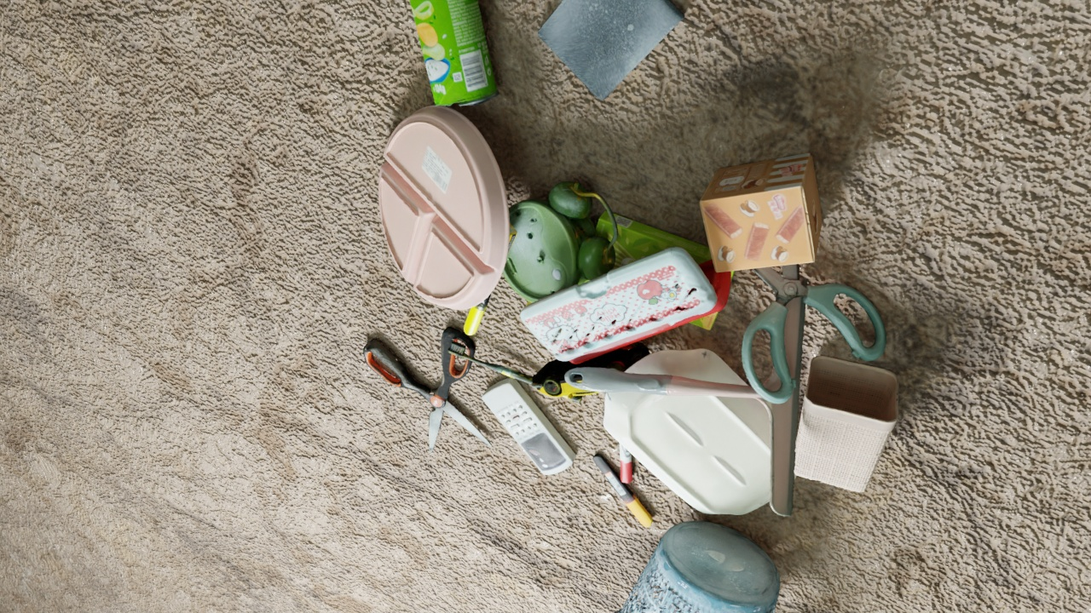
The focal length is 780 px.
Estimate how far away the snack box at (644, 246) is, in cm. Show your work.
Edge pixels: (595, 225), (717, 315)
Real size across the view ≈ 16.8 cm
Size in the image = sqrt((717 - 595)^2 + (315 - 225)^2) = 152 px
Distance = focal length * real size / size in the image = 780 * 16.8 / 152 = 86.2 cm
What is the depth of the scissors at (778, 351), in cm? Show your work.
Edge pixels: (744, 372), (877, 310)
Real size across the view ≈ 15.0 cm
Size in the image = sqrt((877 - 744)^2 + (372 - 310)^2) = 147 px
Distance = focal length * real size / size in the image = 780 * 15.0 / 147 = 79.6 cm
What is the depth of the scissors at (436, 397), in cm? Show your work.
Edge pixels: (457, 329), (473, 435)
Real size across the view ≈ 14.9 cm
Size in the image = sqrt((473 - 457)^2 + (435 - 329)^2) = 107 px
Distance = focal length * real size / size in the image = 780 * 14.9 / 107 = 108.6 cm
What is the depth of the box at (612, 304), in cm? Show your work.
Edge pixels: (543, 346), (730, 273)
Real size across the view ≈ 20.9 cm
Size in the image = sqrt((730 - 543)^2 + (346 - 273)^2) = 201 px
Distance = focal length * real size / size in the image = 780 * 20.9 / 201 = 81.1 cm
